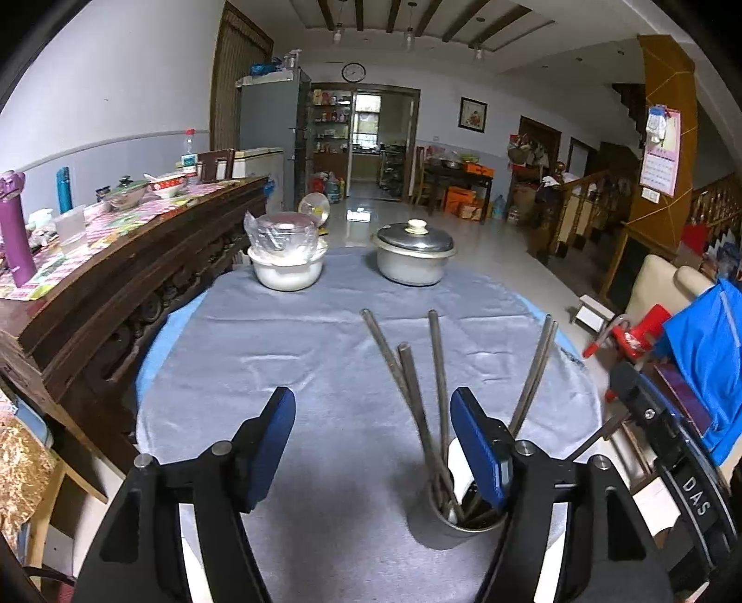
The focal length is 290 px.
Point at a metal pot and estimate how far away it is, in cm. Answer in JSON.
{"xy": [413, 254], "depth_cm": 60.8}
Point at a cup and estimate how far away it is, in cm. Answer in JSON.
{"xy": [429, 526], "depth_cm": 19.1}
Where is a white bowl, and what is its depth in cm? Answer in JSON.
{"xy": [277, 277], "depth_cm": 57.5}
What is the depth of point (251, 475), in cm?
6.6
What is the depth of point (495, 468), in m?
0.069
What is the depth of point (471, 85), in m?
3.242
